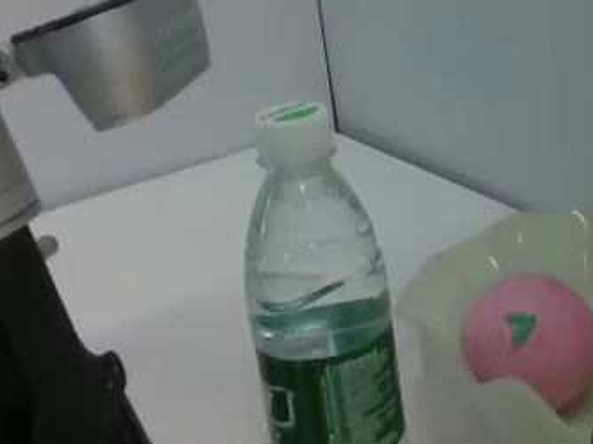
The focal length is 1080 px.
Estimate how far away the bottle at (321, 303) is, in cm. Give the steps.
Physical size ≈ 5.8 cm
Edge pixels: (248, 312), (390, 295)
Size in the image = √((390 − 248)² + (312 − 295)²) = 143 px
Depth = focal length × physical size / size in the image = 1080 × 5.8 / 143 = 43.8 cm
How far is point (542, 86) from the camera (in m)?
0.703
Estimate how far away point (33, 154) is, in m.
0.865
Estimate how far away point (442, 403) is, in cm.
54.1
